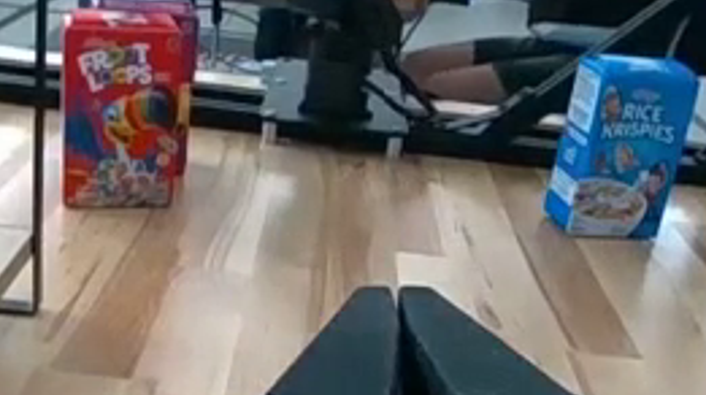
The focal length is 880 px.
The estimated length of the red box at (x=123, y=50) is 13 cm.
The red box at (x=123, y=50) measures 8 cm across.
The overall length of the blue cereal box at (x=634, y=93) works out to 13 cm.
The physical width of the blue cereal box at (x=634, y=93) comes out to 8 cm.
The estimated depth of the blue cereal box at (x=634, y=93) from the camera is 59 cm.
